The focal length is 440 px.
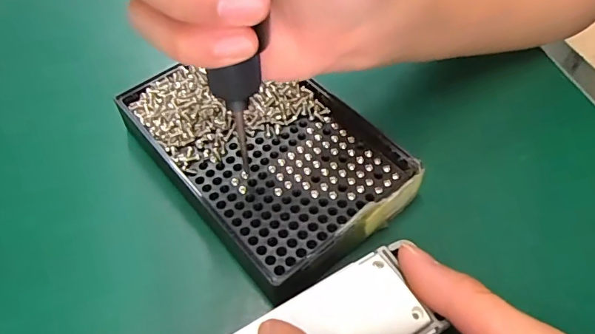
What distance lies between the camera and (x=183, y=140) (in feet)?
0.729

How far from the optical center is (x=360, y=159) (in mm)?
216

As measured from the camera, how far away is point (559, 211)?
21.6 cm

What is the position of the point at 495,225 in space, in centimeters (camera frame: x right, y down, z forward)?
(9.5, 2.8, 21.0)

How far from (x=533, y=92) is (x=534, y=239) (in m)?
0.098

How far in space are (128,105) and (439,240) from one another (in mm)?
173

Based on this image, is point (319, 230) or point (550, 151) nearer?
point (319, 230)

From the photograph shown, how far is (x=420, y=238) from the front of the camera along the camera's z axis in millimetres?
205

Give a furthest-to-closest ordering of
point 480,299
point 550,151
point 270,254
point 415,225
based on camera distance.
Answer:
point 550,151 > point 415,225 > point 270,254 > point 480,299

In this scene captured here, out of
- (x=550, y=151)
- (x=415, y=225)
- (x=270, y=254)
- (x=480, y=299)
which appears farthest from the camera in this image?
(x=550, y=151)

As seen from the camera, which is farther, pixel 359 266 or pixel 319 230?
pixel 319 230

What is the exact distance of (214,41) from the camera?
5.36 inches

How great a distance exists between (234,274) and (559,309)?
0.142 meters

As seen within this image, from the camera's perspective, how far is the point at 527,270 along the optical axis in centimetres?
19.7

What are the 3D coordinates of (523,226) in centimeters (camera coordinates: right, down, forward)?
(11.0, 2.9, 21.1)

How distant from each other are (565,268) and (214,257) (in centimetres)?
16.1

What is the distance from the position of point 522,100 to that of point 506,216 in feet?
0.276

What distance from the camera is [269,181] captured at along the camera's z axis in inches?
8.23

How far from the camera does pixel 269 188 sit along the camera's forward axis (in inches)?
8.14

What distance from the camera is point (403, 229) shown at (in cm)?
20.8

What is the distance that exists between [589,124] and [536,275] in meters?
0.105

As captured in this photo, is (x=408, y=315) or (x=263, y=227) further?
(x=263, y=227)

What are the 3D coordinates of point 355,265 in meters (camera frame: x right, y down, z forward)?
(0.023, 0.040, 0.174)
